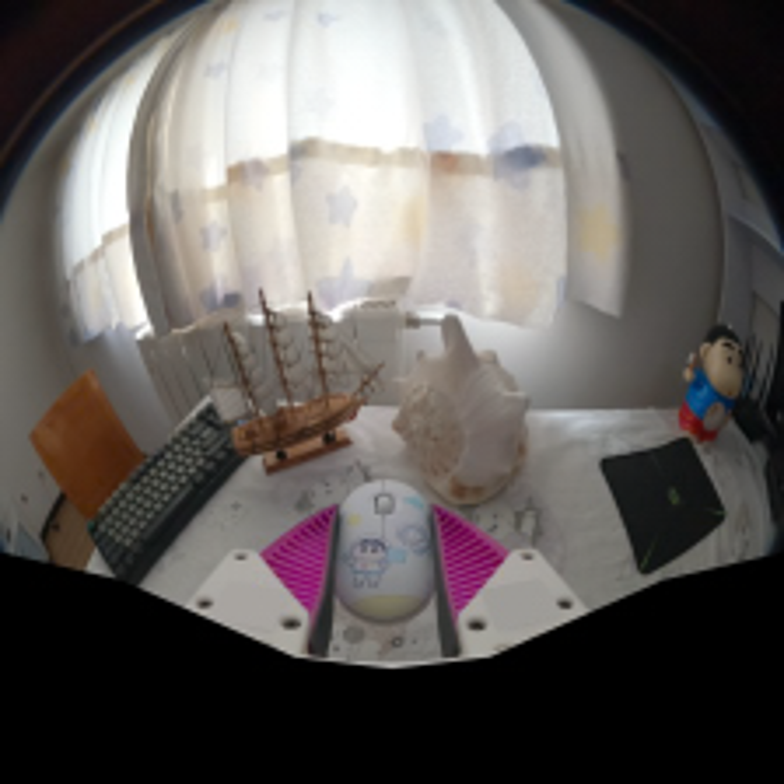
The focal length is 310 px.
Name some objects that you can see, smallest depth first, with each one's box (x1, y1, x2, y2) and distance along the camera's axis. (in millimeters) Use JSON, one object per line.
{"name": "large white seashell", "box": [392, 315, 528, 504], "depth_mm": 325}
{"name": "wooden model ship", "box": [224, 290, 382, 472], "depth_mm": 384}
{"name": "white radiator", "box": [140, 301, 416, 424], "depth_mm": 732}

